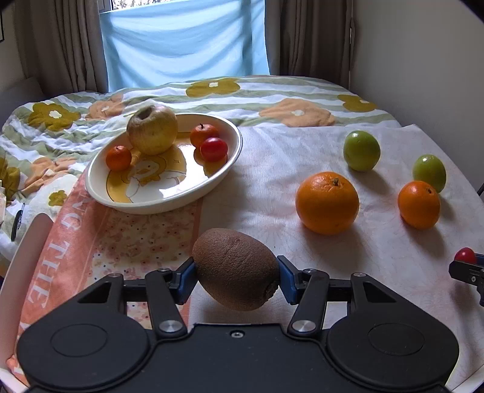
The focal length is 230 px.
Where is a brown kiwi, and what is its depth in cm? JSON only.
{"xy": [236, 269], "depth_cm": 11.9}
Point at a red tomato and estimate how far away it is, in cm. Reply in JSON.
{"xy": [213, 149], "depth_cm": 25.9}
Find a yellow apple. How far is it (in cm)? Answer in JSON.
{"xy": [151, 130], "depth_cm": 25.3}
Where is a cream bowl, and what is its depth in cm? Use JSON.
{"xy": [163, 209], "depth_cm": 20.5}
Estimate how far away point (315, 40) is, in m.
1.075
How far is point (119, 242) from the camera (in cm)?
20.6
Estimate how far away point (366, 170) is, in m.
0.258
